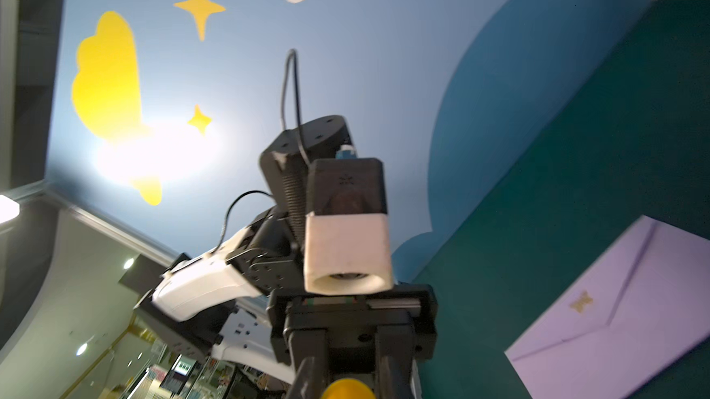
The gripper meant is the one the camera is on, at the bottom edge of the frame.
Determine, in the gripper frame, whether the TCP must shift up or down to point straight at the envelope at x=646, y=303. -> Move the gripper down.
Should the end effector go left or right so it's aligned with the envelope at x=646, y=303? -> Right for the envelope at x=646, y=303.
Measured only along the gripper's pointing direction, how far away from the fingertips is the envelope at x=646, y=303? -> Looks like 14.2 cm.
